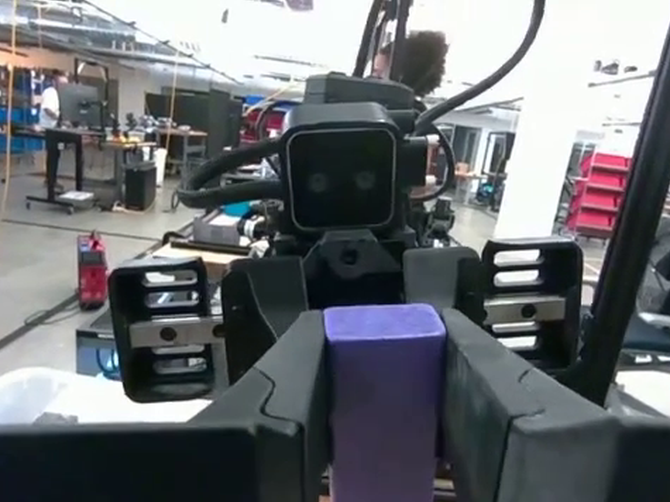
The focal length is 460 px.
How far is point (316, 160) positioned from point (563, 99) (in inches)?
203.47

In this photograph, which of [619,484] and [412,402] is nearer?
[619,484]

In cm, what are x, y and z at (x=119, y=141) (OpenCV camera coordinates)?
(-247.6, -125.4, 523.5)

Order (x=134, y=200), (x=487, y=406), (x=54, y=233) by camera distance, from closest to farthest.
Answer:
(x=487, y=406), (x=54, y=233), (x=134, y=200)

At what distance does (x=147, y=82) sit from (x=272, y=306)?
20.100ft

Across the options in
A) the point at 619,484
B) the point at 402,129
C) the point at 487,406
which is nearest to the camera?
the point at 619,484

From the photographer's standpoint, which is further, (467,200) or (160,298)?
(467,200)

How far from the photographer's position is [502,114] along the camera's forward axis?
5.273 m

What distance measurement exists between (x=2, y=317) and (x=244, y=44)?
12.657ft

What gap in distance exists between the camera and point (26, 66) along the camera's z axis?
205.70 inches

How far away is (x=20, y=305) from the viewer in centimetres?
291.7

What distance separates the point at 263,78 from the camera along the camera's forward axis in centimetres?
532.6

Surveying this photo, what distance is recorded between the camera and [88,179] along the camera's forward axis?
17.803 feet

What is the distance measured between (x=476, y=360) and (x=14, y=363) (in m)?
2.844

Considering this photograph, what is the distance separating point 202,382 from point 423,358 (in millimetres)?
125

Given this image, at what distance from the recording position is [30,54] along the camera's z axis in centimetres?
528.1

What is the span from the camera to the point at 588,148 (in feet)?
17.184

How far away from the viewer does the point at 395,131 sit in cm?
17.9

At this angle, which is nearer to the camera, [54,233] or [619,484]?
[619,484]

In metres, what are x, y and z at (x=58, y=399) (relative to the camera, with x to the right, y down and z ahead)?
(-0.344, 0.185, 0.562)

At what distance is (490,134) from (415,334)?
5718 mm

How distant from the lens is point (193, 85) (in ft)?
17.807

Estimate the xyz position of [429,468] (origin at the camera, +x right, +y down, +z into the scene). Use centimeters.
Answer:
(2.0, 4.6, 9.5)
